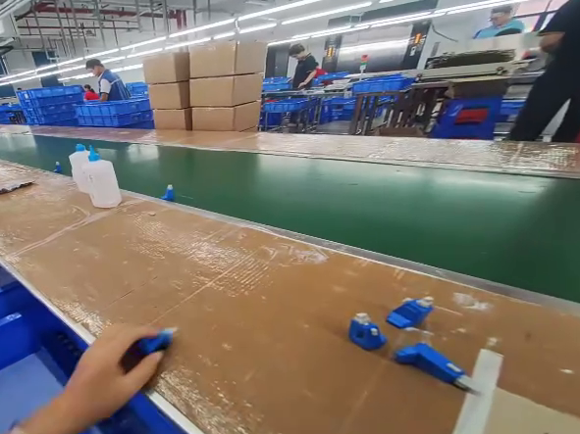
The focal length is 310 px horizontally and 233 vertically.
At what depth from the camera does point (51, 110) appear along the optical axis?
2550 millimetres

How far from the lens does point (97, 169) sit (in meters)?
0.64

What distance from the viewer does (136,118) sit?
2.30m

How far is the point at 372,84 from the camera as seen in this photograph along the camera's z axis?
4.03 meters

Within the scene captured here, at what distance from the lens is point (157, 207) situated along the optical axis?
71.7cm

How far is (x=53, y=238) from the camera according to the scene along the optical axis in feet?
1.76

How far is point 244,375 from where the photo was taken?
346 mm

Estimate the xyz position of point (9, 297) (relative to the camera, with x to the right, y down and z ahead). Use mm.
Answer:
(-577, 246, 519)

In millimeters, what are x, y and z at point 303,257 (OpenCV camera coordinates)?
(18, 86, 576)

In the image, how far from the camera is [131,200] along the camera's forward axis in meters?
0.74

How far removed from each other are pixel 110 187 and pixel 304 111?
427.5cm

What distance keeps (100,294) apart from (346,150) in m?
1.17

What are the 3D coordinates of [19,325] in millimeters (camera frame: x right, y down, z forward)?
(-498, 296, 474)

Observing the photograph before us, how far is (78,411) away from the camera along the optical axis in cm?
23.8
